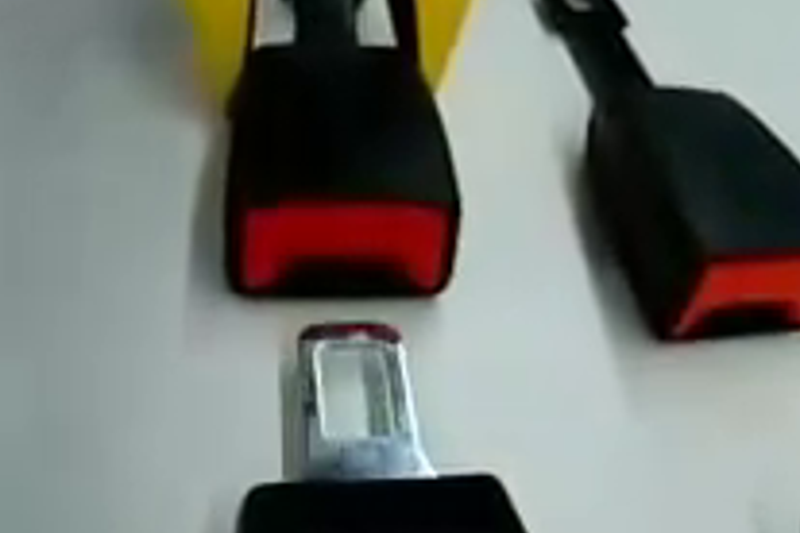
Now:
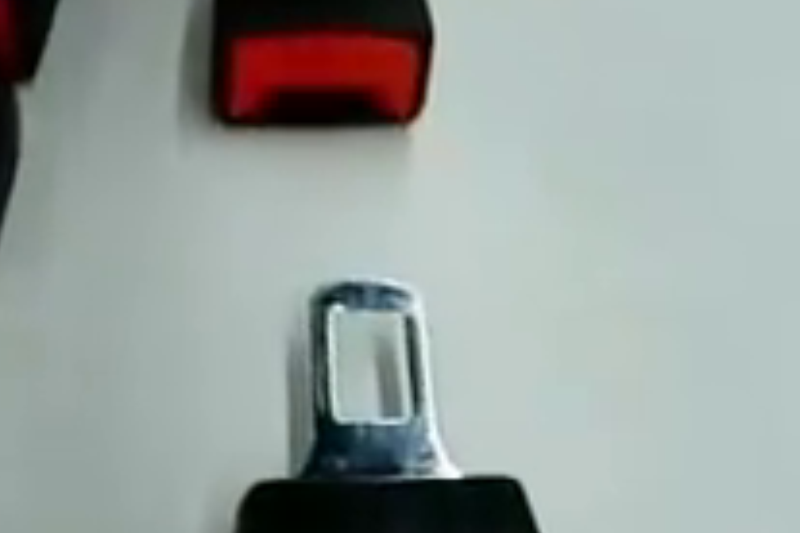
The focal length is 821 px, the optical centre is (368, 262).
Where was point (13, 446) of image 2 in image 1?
out of view
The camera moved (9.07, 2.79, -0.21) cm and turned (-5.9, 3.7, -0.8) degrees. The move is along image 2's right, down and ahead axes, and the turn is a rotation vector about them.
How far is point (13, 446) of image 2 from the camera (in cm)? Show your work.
Match in image 1: out of view, so can't triangulate
Depth by eye ≈ 14.8 cm
